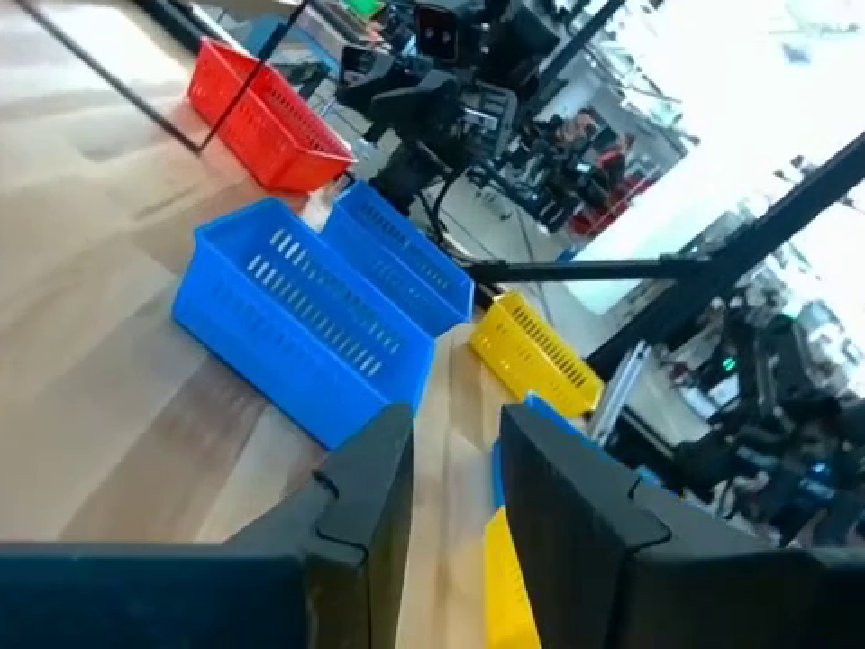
Distance between end-effector fingertips and the blue basket at (418,291)?
=> 398 mm in a straight line.
